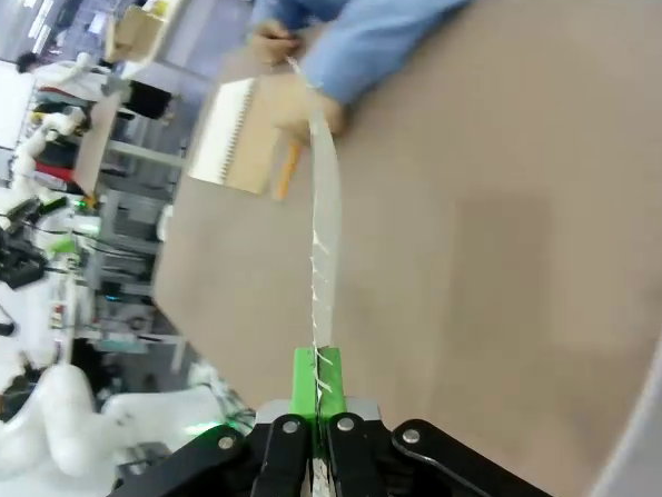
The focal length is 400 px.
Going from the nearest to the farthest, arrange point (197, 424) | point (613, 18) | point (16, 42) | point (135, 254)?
point (613, 18) → point (197, 424) → point (135, 254) → point (16, 42)

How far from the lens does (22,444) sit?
559mm

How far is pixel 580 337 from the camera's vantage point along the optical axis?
0.27 m

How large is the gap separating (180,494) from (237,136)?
692 millimetres

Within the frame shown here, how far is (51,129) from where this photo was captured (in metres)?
1.94

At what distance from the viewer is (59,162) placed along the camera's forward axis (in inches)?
133.16

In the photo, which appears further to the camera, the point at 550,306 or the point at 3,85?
the point at 3,85

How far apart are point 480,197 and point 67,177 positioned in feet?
14.04

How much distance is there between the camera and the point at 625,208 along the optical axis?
0.842 ft

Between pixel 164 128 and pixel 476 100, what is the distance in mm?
4243

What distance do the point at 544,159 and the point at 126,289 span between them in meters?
2.83

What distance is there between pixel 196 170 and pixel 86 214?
6.153 ft

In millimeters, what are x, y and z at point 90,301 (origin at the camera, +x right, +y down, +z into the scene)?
(-1628, 350, 2392)

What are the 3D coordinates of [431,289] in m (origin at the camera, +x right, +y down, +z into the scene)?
(0.096, 0.039, 0.377)

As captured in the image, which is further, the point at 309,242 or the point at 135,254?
the point at 135,254

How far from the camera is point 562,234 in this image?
0.964 ft

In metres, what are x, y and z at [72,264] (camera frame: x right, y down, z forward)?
(-1.722, 0.090, 2.320)

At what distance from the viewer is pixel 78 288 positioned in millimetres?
2313

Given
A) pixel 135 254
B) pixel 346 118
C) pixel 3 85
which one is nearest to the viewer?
pixel 346 118

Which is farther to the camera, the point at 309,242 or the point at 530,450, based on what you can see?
the point at 309,242

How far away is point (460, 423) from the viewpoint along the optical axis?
0.33 meters

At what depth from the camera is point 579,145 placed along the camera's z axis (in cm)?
29.1

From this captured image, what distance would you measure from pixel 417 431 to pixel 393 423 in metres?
0.32
